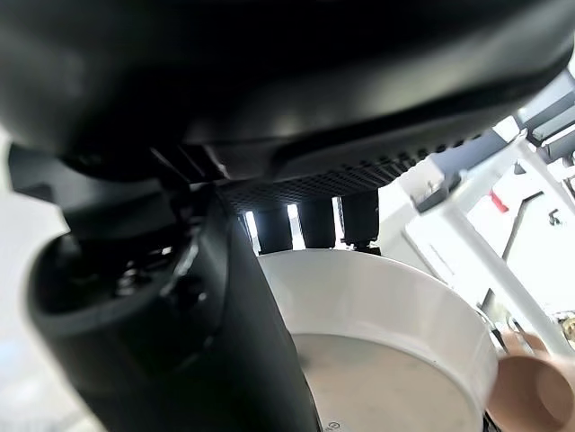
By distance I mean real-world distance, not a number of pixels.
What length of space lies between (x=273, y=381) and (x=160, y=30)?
72mm

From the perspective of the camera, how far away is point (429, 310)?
4.58 inches

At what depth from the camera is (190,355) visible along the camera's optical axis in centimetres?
5.2

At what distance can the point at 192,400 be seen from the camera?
0.173ft

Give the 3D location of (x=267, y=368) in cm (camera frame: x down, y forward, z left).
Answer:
(3.4, 6.4, 0.5)

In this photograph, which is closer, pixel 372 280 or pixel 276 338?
pixel 276 338

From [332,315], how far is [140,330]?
70 millimetres

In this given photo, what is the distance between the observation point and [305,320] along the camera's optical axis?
99 mm

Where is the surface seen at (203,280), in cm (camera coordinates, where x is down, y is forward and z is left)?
(1.1, 5.4, 1.7)

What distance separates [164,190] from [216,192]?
0.040 feet

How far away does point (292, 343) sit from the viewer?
79 millimetres

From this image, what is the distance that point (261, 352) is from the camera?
0.06 metres

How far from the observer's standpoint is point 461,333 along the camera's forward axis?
123 mm

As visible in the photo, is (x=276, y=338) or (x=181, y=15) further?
(x=276, y=338)

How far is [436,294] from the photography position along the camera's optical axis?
0.12 meters

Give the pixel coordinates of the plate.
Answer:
(387,341)

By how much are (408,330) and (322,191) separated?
66 millimetres

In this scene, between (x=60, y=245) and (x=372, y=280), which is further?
(x=372, y=280)
